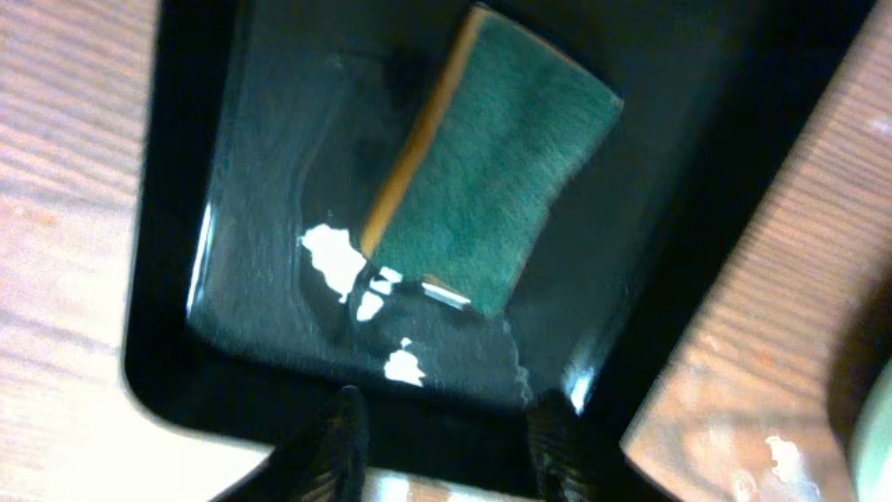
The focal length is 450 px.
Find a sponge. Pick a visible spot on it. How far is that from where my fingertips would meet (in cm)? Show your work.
Where the fingertips would meet: at (444, 411), depth ~ 9.5 cm
Sponge: at (516, 120), depth ~ 14.4 cm
Ahead = object depth - fingertip depth = 14.4 - 9.5 = 4.9 cm
Right of the fingertips ~ 2.2 cm
Down from the fingertips ~ -7.5 cm
Total distance = sqrt(ahead**2 + right**2 + down**2) = sqrt(4.9**2 + 2.2**2 + (-7.5)**2) = 9.2 cm
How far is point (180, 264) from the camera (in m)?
0.169
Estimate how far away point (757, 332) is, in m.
0.214
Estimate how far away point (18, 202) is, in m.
0.171
